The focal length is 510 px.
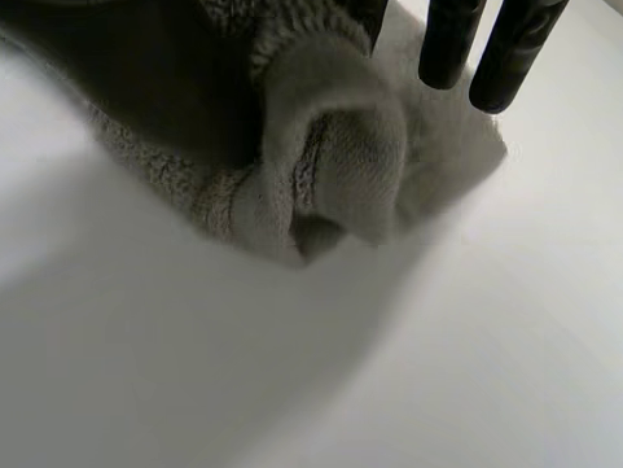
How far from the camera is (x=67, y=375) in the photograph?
188 millimetres

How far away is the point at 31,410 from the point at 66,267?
0.181ft

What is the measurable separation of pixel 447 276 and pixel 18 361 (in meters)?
0.202

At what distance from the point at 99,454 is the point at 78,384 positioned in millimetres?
26

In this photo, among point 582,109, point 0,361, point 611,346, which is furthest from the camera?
point 582,109

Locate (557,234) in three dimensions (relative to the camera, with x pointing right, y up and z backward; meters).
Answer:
(0.153, 0.000, -0.322)

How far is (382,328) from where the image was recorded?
0.246 meters

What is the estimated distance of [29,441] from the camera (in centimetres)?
17.6

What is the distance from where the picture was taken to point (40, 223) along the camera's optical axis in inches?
8.13

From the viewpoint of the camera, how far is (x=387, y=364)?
239 millimetres

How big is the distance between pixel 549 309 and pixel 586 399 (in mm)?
49

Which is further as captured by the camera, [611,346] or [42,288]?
[611,346]

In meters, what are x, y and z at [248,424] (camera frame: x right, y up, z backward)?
(-0.025, -0.076, -0.205)

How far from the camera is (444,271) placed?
275 millimetres

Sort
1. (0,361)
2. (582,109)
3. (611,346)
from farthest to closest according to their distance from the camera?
1. (582,109)
2. (611,346)
3. (0,361)

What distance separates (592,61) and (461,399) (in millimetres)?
370

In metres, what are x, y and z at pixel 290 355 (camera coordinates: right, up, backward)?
(-0.009, -0.053, -0.223)

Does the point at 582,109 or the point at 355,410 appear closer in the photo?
the point at 355,410

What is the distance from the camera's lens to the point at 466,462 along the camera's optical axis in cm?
23.4

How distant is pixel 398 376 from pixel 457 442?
0.130 feet

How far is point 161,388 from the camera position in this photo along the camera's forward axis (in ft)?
0.651

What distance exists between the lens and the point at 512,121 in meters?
0.362
